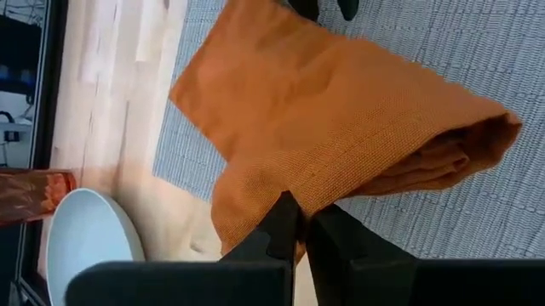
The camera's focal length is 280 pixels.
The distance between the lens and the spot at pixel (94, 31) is 36.2 centimeters.
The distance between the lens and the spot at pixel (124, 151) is 32.6 centimeters.
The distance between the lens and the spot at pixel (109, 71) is 34.4 centimeters.
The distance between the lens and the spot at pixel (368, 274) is 4.8 centimeters.
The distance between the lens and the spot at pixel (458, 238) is 15.8 centimeters.
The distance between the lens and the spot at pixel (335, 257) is 6.5 centimeters.
